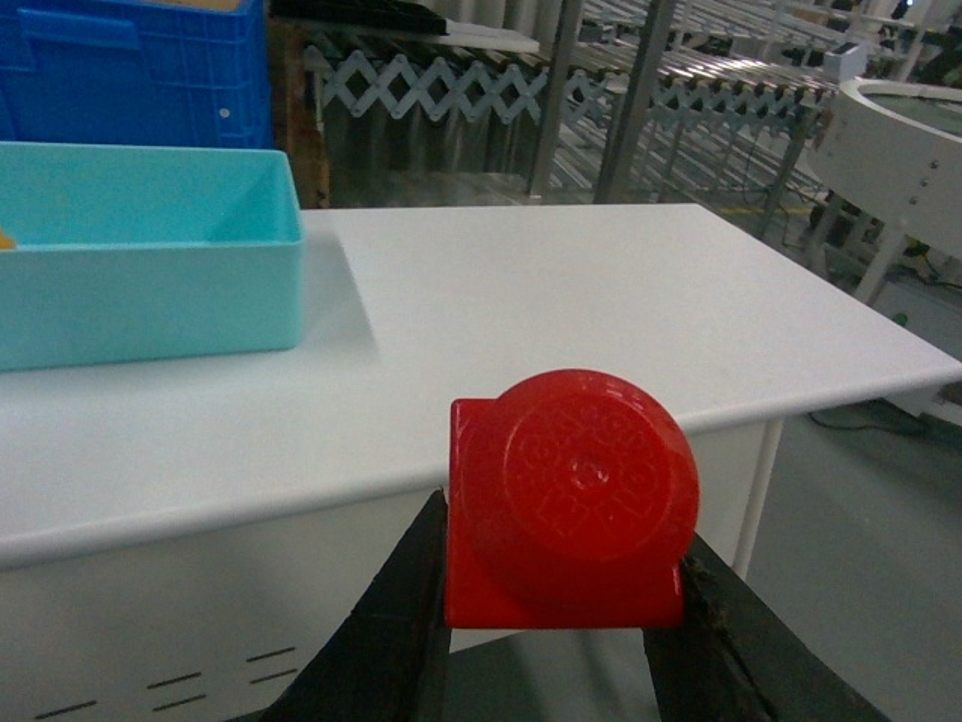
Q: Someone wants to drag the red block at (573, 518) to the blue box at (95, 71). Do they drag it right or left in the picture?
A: left
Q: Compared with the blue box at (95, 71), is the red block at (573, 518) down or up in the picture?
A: down
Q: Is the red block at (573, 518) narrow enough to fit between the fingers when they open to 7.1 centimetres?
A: yes
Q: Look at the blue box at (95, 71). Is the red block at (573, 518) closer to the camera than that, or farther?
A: closer
